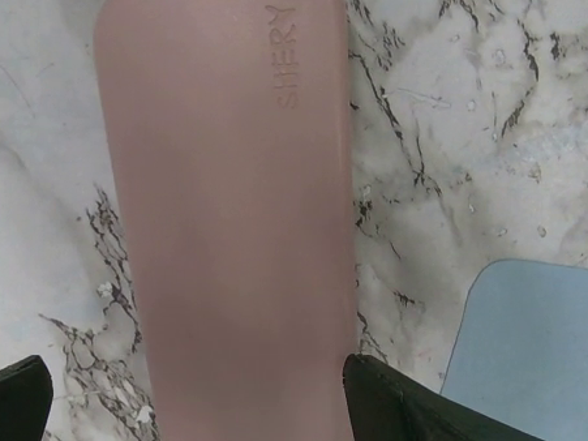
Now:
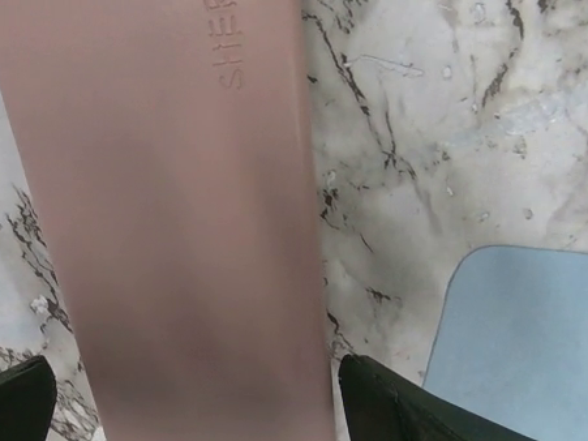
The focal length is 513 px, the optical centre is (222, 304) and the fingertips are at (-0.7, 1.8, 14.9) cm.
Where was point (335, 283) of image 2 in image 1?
[366, 285]
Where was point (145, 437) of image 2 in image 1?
[189, 407]
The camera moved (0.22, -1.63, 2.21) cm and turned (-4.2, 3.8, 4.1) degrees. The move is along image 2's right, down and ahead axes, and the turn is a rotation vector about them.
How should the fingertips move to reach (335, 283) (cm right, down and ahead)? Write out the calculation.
Same point in image 1: (366, 285)
Lens distortion: small
With the camera's turn undone = (366, 285) rotated by (4.2, -3.8, -4.1) degrees = (328, 239)
Disparity in y = 239 − 283 = -44 px
Pixels from centre = 239 − 304 = -65 px
Depth = (focal length × move down − pixels from centre × move ahead) ÷ disparity = (513 × (-1.63) − (-65) × 2.21) ÷ (-44) = (-836.19 − (-143.65)) ÷ (-44) = -692.54 ÷ (-44) = 15.7 cm
Right of the camera = (x − centre x) × depth ÷ focal length = (335 − 222) × 15.7 ÷ 513 = 3.5 cm
Down from the camera = (y − centre y) × depth ÷ focal length = (283 − 304) × 15.7 ÷ 513 = -0.6 cm
Offset = (right, down, depth) − fingertips = (3.5, -0.6, 15.7) − (-0.7, 1.8, 14.9) = (4.2, -2.4, 0.8) cm
Between the fingers? no
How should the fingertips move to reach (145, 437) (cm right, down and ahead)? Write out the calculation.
Same point in image 1: (189, 407)
Lens distortion: small
With the camera's turn undone = (189, 407) rotated by (4.2, -3.8, -4.1) degrees = (161, 372)
Disparity in y = 372 − 437 = -65 px
Pixels from centre = 372 − 304 = 68 px
Depth = (focal length × move down − pixels from centre × move ahead) ÷ disparity = (513 × (-1.63) − 68 × 2.21) ÷ (-65) = (-836.19 − 150.28) ÷ (-65) = -986.47 ÷ (-65) = 15.2 cm
Right of the camera = (x − centre x) × depth ÷ focal length = (145 − 222) × 15.2 ÷ 513 = -2.3 cm
Down from the camera = (y − centre y) × depth ÷ focal length = (437 − 304) × 15.2 ÷ 513 = 3.9 cm
Offset = (right, down, depth) − fingertips = (-2.3, 3.9, 15.2) − (-0.7, 1.8, 14.9) = (-1.6, 2.1, 0.3) cm
Between the fingers? maybe
